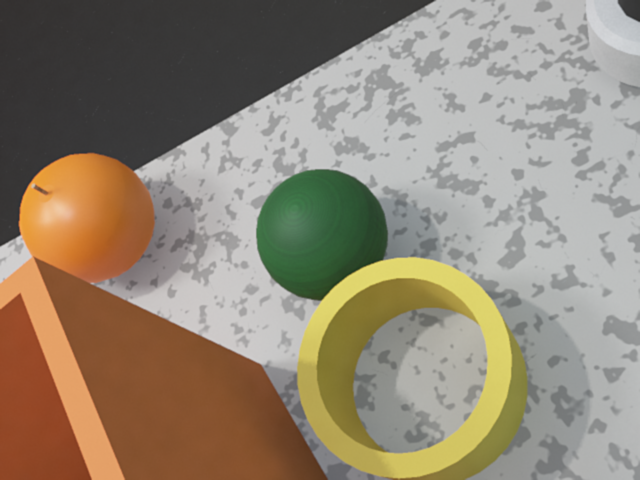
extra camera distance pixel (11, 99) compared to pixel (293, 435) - 120.4 cm
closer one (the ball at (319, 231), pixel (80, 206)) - the ball at (319, 231)
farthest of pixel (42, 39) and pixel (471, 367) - pixel (42, 39)
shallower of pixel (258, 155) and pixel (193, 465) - pixel (193, 465)
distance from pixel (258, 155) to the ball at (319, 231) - 12.7 cm
